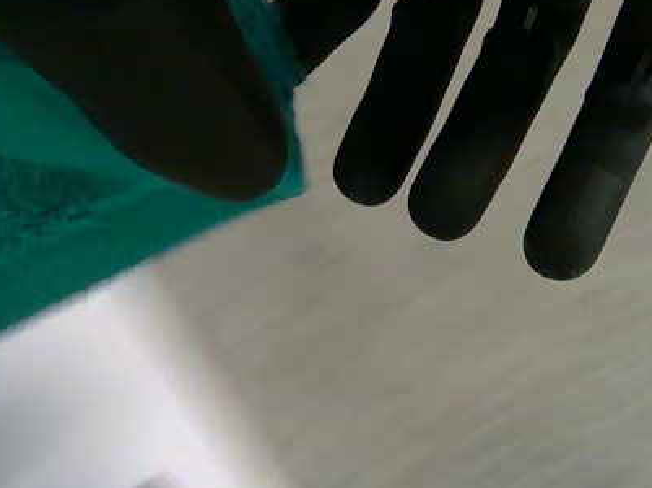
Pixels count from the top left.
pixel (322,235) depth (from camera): 0.54 meters
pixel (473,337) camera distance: 0.54 meters
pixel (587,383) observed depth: 0.53 meters
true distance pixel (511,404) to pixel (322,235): 0.22 meters
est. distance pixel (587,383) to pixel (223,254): 0.33 meters
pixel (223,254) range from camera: 0.55 meters
